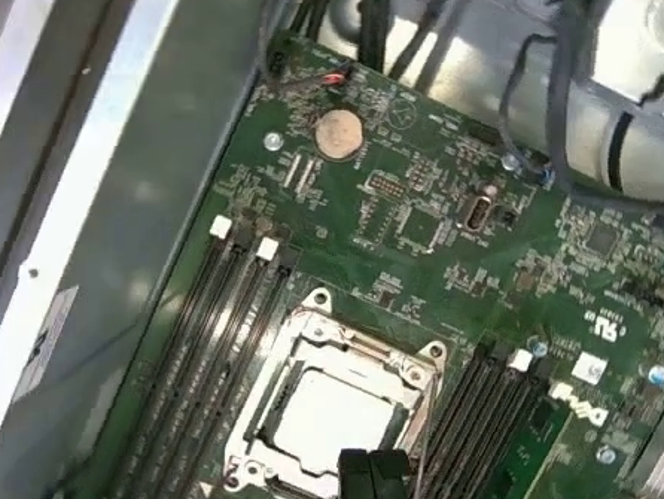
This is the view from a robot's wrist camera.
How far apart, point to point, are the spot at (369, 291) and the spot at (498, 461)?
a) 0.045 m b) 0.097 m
b
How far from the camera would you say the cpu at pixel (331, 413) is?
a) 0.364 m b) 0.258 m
b
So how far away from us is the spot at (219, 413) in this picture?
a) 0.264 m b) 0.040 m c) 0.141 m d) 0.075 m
a
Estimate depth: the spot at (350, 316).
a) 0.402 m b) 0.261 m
b
